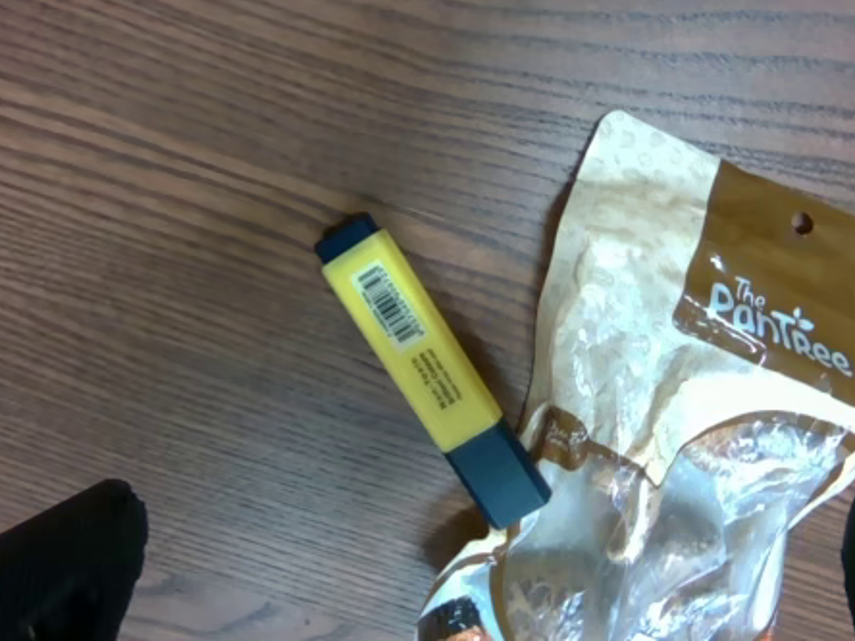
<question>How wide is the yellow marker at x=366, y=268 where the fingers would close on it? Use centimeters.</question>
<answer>Around 2.3 cm</answer>
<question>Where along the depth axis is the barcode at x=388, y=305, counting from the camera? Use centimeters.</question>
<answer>Around 20.4 cm</answer>
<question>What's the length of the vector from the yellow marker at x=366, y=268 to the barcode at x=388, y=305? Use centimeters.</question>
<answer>Around 1.4 cm</answer>
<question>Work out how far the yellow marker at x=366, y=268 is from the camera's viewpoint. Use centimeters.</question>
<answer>Around 20.3 cm</answer>
